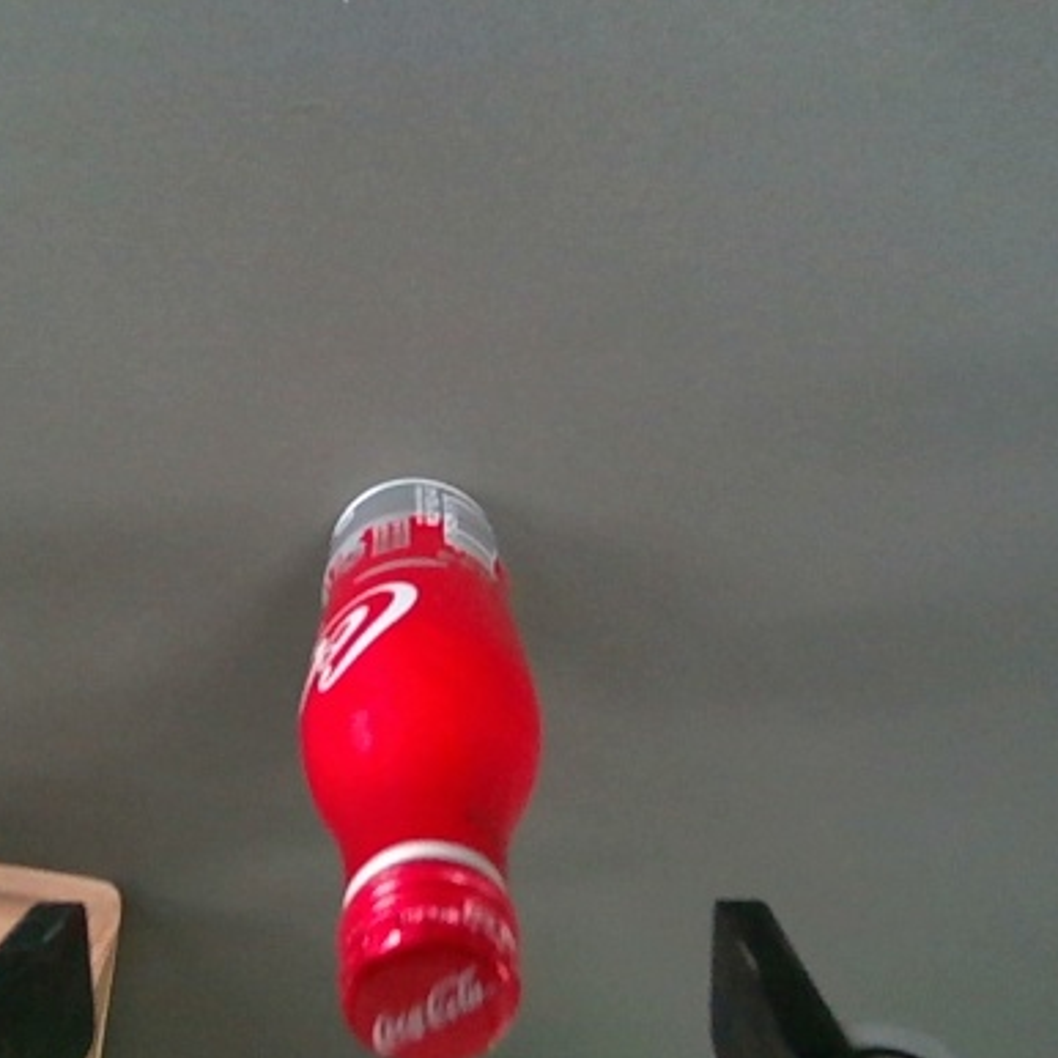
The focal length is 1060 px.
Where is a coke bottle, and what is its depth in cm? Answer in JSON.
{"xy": [417, 779], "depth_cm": 18.9}
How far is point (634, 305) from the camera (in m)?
0.309
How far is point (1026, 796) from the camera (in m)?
0.375
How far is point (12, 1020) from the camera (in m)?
0.116
